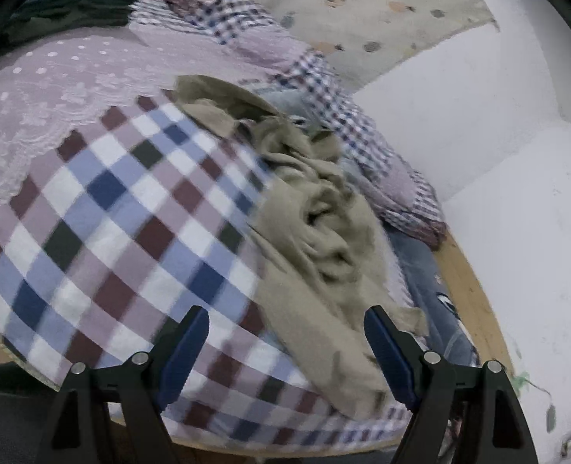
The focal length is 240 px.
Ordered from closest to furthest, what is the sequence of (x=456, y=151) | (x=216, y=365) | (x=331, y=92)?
1. (x=216, y=365)
2. (x=331, y=92)
3. (x=456, y=151)

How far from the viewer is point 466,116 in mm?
1132

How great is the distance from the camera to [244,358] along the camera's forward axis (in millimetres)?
170

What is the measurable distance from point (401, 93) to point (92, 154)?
153.4 cm

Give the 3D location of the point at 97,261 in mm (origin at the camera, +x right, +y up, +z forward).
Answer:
(-121, -17, 118)

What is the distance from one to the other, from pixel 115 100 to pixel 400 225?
1.28m

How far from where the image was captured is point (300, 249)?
0.24 metres

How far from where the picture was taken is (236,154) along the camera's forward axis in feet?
0.87

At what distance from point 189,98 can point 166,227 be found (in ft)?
0.55

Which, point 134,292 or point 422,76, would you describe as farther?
point 422,76

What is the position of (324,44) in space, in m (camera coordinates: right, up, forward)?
(0.213, 1.045, 1.016)

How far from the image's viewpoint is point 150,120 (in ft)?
0.58

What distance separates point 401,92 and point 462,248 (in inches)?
40.61

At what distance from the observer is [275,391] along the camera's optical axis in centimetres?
17.9

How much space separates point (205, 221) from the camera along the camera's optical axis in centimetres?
18.6

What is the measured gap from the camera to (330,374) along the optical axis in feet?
0.71

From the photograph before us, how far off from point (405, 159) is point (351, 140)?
0.74 m

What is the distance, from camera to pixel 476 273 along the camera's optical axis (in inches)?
41.01

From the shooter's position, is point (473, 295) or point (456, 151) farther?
point (456, 151)

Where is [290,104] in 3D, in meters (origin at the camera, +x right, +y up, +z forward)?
(0.011, 0.298, 0.500)

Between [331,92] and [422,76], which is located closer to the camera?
[331,92]

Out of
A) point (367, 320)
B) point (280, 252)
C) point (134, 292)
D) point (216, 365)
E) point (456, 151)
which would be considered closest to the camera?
point (367, 320)

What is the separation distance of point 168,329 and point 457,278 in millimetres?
1442
